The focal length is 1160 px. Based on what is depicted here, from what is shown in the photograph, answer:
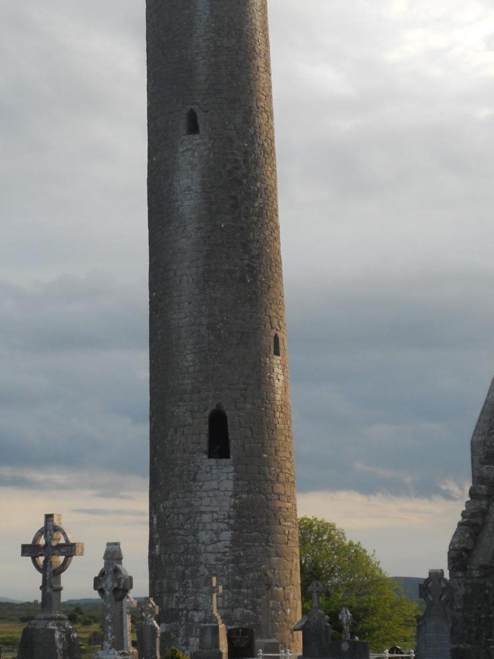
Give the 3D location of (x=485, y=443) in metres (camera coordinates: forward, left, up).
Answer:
(19.52, -4.03, -1.93)

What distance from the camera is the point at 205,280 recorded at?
26658mm

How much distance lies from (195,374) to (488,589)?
1092 centimetres

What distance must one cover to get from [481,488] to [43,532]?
23.4 ft

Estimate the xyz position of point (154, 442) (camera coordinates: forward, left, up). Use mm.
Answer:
(27244, 2170, -2640)

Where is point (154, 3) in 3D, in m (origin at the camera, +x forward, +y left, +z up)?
(28.72, 2.28, 8.07)

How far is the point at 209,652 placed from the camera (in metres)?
19.9

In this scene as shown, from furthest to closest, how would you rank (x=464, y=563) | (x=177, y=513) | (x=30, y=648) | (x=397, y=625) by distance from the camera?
(x=397, y=625)
(x=177, y=513)
(x=464, y=563)
(x=30, y=648)

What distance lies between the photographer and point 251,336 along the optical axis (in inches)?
1054

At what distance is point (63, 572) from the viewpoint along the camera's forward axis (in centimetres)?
1560

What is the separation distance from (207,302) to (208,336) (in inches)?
30.9

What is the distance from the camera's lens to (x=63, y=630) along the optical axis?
14.0 m

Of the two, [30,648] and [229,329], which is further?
[229,329]

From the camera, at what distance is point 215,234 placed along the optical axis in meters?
26.8

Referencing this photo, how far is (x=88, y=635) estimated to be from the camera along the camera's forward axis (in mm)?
60200

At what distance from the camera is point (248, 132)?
91.0 feet

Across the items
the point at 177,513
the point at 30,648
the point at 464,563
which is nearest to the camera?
the point at 30,648

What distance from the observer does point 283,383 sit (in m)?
27.5

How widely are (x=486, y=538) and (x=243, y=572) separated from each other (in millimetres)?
9131

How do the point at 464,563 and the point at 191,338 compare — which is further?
the point at 191,338

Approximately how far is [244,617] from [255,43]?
1358cm

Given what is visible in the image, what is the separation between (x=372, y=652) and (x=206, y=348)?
13026 mm

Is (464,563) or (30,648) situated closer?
(30,648)
